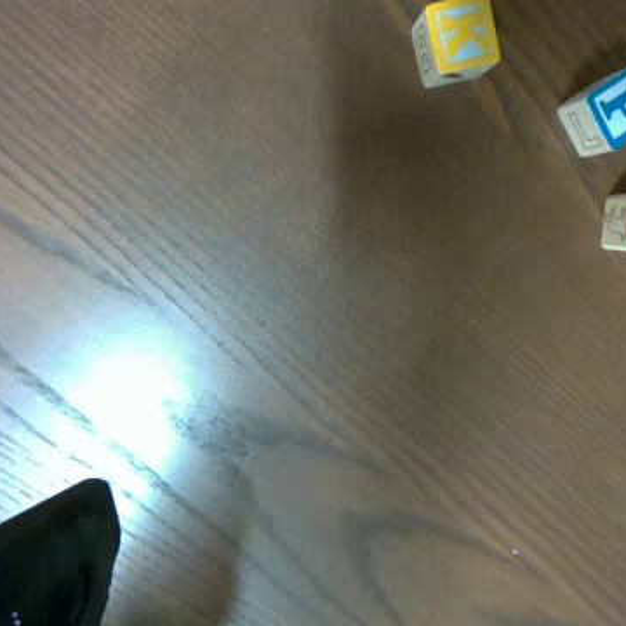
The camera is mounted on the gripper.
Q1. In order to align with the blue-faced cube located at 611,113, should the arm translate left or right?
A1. Right, as far as I can tell.

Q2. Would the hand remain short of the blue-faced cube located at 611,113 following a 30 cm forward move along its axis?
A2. No

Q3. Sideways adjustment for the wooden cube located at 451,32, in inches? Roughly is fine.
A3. Something like 1 in to the right.

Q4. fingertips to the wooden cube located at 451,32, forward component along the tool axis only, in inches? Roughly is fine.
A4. About 8 in.

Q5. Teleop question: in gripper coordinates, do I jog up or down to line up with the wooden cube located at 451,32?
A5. You'd move up.

